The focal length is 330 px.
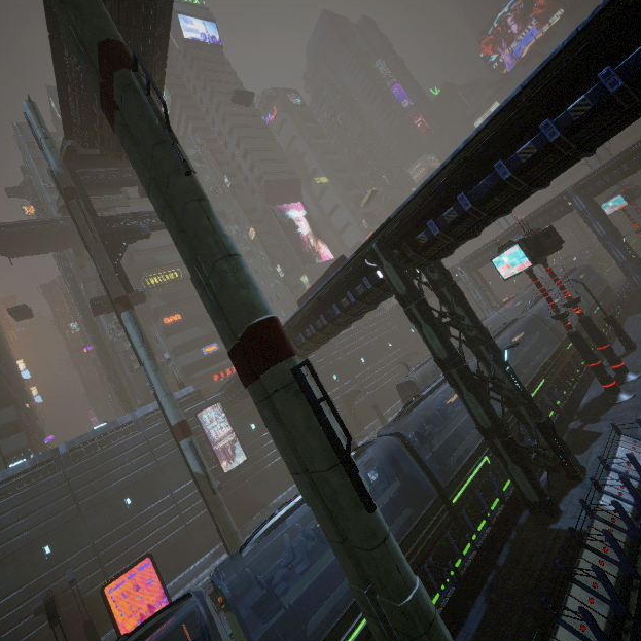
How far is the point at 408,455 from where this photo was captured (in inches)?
531

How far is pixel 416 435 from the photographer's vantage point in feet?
49.0

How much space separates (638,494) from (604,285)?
31.6m

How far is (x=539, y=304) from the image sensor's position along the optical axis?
39430mm

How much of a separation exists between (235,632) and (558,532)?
10817 mm

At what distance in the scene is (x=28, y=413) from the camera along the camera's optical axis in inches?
1691

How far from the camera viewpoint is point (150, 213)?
26145 mm

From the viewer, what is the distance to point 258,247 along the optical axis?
60.8 m

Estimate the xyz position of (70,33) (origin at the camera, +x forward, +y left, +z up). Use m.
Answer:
(10.50, 8.12, 9.31)

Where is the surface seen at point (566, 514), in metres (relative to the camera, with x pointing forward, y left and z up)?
(11.69, -8.60, -6.81)

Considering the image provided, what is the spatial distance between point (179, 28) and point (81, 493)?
84.4m

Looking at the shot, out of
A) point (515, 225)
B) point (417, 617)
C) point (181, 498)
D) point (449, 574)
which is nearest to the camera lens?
point (417, 617)

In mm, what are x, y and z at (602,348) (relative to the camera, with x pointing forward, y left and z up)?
(18517, -15702, -1541)

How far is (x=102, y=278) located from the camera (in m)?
22.2

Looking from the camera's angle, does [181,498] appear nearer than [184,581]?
No

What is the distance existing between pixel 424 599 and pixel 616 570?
5.83m

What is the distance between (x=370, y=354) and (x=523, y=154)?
128 ft

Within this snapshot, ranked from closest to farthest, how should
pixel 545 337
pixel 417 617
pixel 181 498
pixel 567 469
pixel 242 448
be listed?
pixel 417 617 < pixel 567 469 < pixel 545 337 < pixel 181 498 < pixel 242 448

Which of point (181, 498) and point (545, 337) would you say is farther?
point (181, 498)

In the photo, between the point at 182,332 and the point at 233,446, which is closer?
the point at 233,446

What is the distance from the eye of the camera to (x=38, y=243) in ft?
127

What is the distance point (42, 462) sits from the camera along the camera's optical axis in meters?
26.1

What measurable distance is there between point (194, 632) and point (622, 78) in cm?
2764
